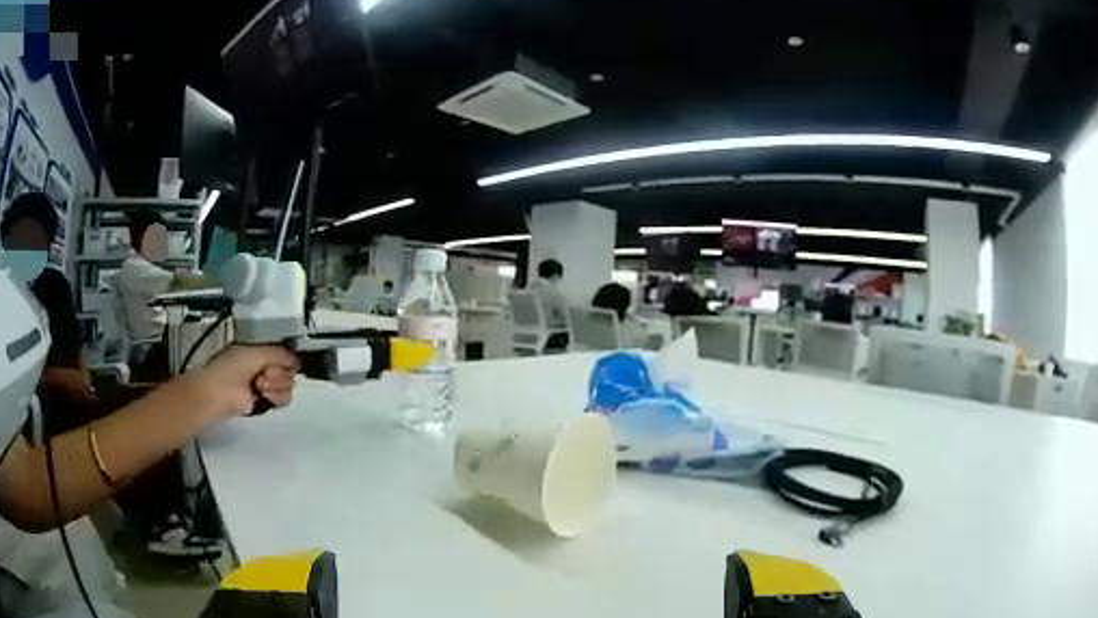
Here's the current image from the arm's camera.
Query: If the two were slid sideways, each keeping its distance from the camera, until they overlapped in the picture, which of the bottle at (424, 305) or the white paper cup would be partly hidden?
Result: The bottle.
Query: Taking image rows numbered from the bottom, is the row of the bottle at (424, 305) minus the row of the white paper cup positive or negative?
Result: Positive.
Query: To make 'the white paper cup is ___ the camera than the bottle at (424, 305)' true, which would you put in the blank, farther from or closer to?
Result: Closer to.
